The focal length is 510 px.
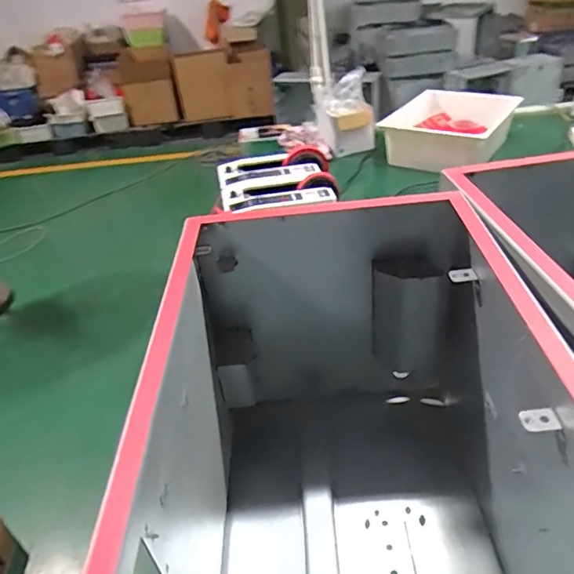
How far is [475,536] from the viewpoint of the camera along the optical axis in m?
0.56

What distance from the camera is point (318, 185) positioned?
0.98 m

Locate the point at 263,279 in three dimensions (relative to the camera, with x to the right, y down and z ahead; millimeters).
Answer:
(-29, -9, 618)

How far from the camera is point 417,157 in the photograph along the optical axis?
1.34 meters

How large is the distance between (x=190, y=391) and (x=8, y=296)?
2.00 metres

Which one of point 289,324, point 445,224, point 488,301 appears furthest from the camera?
point 289,324

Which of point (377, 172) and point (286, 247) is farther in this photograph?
point (377, 172)

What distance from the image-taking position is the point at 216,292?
2.019 ft

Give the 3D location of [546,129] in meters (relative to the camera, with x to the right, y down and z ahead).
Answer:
(0.843, -0.510, 1.661)

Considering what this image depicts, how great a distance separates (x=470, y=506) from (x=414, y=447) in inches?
5.01

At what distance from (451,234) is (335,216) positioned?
0.14 meters

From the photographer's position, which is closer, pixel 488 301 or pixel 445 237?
pixel 488 301

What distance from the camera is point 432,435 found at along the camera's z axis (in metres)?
0.71

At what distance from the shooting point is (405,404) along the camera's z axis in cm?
72.9

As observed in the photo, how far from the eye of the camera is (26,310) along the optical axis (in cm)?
223.2

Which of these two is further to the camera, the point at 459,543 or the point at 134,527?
the point at 459,543

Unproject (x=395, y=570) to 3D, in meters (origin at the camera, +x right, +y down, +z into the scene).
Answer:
(0.114, 0.298, 0.539)

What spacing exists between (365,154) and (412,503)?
1071 mm

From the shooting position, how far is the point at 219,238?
1.845 ft

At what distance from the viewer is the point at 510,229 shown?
1.594 feet

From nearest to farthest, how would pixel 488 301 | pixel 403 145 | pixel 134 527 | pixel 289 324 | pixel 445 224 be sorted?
pixel 134 527, pixel 488 301, pixel 445 224, pixel 289 324, pixel 403 145

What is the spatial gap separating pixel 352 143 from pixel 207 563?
47.70 inches

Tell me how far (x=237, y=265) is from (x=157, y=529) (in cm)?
31.4
